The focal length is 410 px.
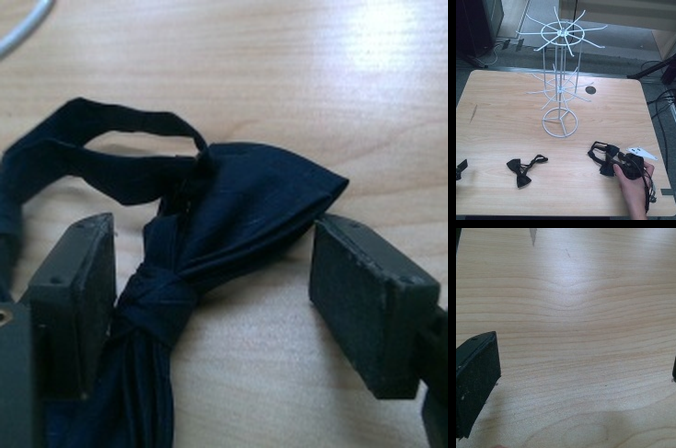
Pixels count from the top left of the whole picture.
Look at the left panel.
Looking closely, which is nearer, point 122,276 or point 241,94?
point 122,276

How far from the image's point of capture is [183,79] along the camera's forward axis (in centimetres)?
16.4

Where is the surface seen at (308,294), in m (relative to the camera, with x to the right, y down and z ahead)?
(0.023, 0.019, 0.113)

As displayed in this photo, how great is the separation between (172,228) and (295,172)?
0.035m

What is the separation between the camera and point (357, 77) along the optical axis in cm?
15.1

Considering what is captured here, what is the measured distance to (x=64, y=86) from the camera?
0.571ft

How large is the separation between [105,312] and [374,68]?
0.420 feet

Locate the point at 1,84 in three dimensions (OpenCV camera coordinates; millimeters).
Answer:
(-106, -66, 182)

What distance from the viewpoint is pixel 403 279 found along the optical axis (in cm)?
6.9

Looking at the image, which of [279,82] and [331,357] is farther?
[279,82]

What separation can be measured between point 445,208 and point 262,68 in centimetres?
8.4

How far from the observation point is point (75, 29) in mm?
196

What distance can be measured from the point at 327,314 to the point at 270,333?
0.052 ft

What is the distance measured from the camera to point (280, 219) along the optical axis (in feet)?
0.324

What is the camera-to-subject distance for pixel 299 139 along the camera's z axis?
0.140m

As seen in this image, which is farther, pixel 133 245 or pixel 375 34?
pixel 375 34

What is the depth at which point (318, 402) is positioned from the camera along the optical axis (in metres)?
0.099
